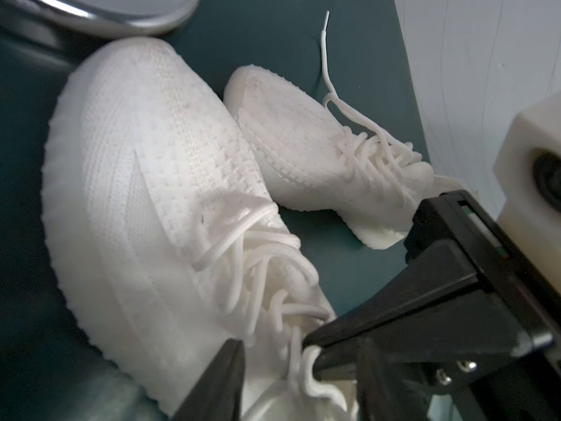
How long would a straight line from the point at x=383, y=296 to the cream-white knit shoe at x=151, y=178 be (centimeters)?
=> 10.7
Work out how far the point at x=18, y=218 is from the camera's viewpoint. (Unit: centimeters)
=> 11.0
If I'm looking through this camera, how far away is the point at x=128, y=172 (centimeters)?
=> 11.0
